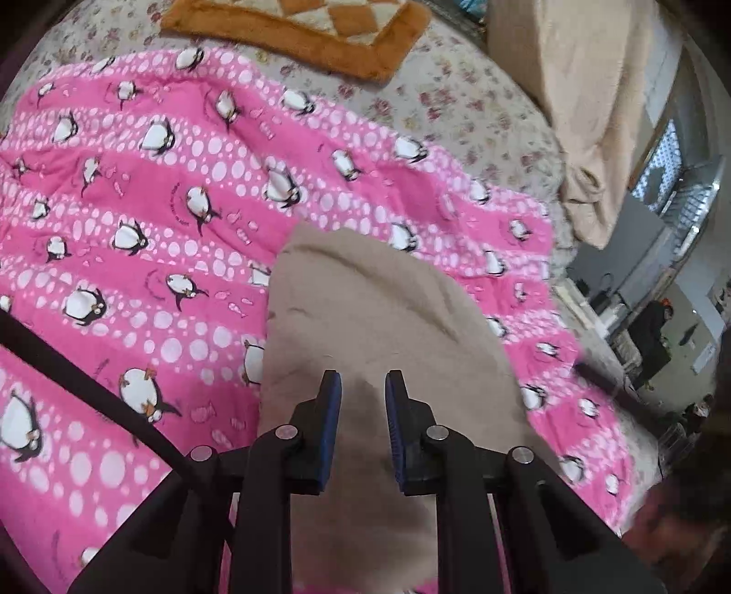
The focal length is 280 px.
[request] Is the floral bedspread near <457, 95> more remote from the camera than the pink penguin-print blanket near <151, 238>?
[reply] Yep
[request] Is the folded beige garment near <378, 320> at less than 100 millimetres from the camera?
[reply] Nope
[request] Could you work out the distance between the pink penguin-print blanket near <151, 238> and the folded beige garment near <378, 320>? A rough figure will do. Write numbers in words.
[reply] Two hundred ninety millimetres
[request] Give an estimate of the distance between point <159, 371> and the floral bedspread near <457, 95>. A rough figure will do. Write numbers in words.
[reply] Five hundred sixty-seven millimetres
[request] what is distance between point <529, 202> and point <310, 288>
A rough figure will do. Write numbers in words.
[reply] Four hundred ninety-five millimetres
